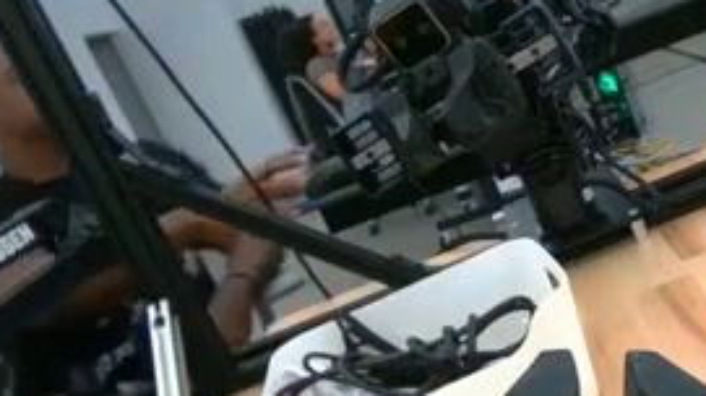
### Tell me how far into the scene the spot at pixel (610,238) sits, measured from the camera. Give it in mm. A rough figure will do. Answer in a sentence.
It's about 732 mm away.

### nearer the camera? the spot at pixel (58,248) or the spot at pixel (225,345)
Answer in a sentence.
The spot at pixel (225,345) is in front.

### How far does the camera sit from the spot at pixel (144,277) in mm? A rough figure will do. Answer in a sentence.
It's 797 mm away.

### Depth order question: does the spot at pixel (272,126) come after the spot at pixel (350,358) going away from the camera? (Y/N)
Y

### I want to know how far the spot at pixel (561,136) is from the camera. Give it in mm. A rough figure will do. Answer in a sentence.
It's roughly 699 mm from the lens.

